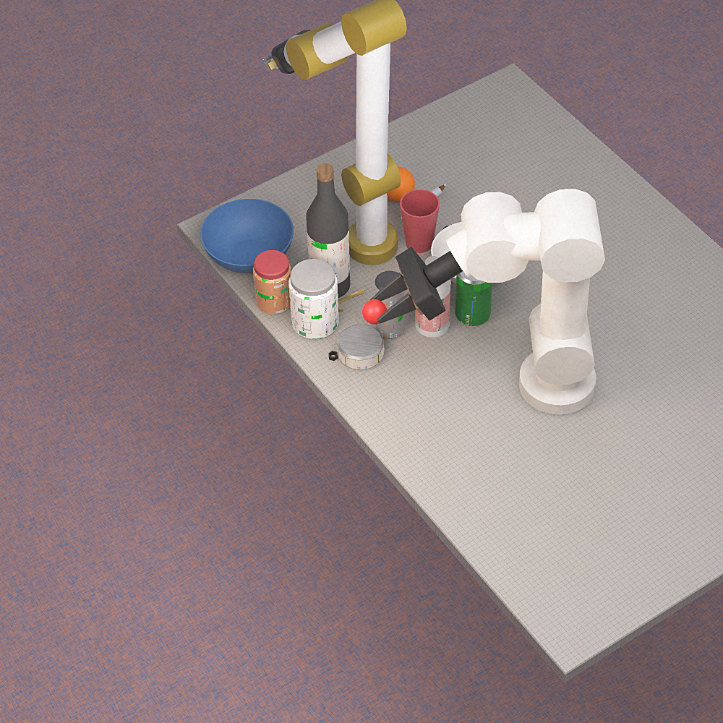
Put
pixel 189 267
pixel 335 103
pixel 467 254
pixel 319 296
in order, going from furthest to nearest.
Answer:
pixel 335 103 > pixel 189 267 > pixel 319 296 > pixel 467 254

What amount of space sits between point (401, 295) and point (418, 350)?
12.1cm

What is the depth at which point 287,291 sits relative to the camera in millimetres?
3301

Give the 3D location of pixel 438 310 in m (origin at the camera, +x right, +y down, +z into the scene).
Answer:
(0.128, -0.085, 2.989)

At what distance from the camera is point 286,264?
10.713ft

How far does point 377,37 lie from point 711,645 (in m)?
1.473

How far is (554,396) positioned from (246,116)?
1.808m

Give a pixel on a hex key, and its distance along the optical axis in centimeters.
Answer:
(349,297), 335.2 centimeters

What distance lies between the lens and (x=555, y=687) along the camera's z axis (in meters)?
3.596

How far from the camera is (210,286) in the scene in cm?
430.9

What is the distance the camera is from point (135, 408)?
4.073 m

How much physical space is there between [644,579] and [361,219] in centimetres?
87.7

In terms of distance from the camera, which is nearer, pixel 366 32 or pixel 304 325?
pixel 366 32

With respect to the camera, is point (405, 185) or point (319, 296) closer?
point (319, 296)

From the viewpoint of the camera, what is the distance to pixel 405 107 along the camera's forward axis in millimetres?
4706

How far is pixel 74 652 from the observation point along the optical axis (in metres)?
3.666

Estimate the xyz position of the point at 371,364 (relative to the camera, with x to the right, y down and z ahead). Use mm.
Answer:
(18, 5, 3236)

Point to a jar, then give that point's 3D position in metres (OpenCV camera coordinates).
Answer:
(272, 281), at (-0.163, -0.145, 3.264)

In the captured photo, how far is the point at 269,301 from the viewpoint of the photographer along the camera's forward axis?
3.303 m
